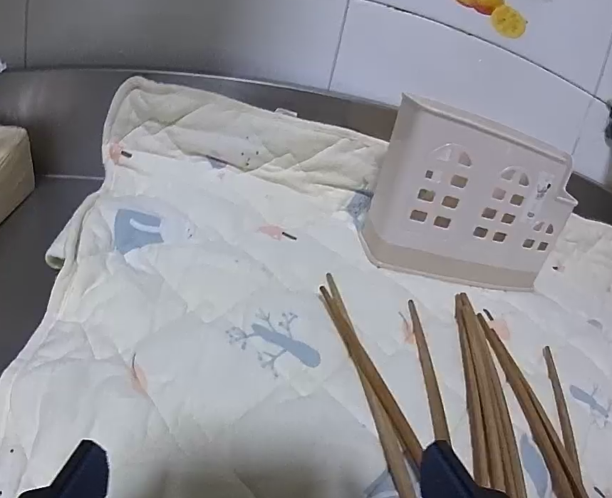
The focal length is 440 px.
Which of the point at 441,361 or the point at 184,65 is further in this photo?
the point at 184,65

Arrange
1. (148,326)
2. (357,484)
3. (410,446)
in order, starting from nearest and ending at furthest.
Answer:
(357,484) < (410,446) < (148,326)

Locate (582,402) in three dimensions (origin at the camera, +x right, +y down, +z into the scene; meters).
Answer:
(0.227, 0.110, 0.288)

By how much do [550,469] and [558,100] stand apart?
435 millimetres

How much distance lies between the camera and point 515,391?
0.277 metres

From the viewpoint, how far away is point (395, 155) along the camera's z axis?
0.355 m

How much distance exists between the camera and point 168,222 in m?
0.342

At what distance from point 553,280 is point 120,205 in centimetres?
46.6

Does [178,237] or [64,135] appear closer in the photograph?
[178,237]

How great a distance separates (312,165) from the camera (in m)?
0.433

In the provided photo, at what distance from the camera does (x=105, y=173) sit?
391 mm

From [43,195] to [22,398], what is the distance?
0.886ft

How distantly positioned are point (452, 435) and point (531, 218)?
8.90 inches

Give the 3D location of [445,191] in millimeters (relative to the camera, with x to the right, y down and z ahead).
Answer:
(114, -49, 346)

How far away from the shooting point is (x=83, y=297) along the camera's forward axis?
254mm

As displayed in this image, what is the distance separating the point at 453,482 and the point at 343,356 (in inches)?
7.37

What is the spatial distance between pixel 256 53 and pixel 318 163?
0.434 feet

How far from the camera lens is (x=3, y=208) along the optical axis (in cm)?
32.8

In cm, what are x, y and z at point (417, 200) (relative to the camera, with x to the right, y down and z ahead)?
(9.1, -4.2, 35.1)

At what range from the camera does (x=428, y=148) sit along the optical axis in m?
0.328

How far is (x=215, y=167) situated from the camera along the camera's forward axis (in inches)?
16.59

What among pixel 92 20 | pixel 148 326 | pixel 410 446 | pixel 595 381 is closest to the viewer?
pixel 410 446

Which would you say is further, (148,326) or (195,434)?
(148,326)
